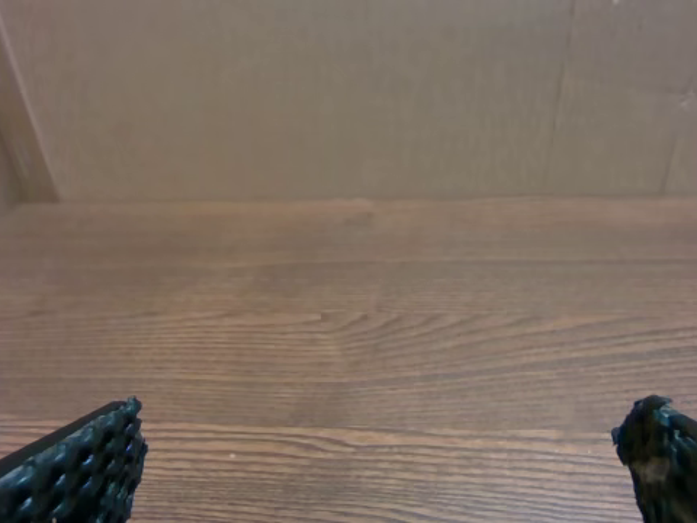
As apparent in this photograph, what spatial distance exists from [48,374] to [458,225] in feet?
1.352

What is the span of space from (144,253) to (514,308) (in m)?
0.392

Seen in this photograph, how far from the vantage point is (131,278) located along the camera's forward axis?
18.98 inches

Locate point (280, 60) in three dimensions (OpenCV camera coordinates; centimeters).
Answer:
(-7.9, -23.7, 55.8)

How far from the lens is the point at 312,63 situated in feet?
1.822

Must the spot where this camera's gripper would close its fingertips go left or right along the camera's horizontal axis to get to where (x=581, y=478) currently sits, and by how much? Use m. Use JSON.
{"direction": "right", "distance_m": 0.128}

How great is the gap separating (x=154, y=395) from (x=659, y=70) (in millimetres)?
606

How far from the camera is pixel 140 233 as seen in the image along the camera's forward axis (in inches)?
22.57

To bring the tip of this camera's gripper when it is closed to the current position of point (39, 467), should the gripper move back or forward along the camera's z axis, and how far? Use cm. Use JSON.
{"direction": "back", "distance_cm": 2.6}

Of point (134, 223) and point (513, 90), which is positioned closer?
point (513, 90)

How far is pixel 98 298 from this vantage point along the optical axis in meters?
0.454

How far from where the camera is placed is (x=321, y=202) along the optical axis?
61.7cm

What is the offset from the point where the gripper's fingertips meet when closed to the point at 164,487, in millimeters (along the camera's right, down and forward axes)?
(-109, 97, 181)

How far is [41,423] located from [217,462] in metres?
0.134

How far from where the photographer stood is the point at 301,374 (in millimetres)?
347

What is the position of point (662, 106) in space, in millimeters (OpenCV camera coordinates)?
(368, -181, 532)

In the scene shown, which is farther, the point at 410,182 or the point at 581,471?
the point at 410,182

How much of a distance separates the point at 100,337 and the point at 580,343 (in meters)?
0.388

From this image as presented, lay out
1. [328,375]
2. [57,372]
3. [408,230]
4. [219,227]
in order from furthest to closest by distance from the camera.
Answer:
[219,227] → [408,230] → [57,372] → [328,375]

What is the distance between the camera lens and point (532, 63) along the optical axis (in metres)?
0.527

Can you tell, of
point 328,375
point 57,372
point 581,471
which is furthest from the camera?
point 57,372

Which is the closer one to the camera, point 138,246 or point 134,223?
point 138,246

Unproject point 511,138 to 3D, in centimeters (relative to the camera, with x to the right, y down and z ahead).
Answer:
(20.1, -15.0, 57.0)

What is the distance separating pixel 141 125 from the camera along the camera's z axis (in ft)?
2.024

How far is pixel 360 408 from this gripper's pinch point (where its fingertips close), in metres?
0.229

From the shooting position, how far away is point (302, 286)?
44.7cm

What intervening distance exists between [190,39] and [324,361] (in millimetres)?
424
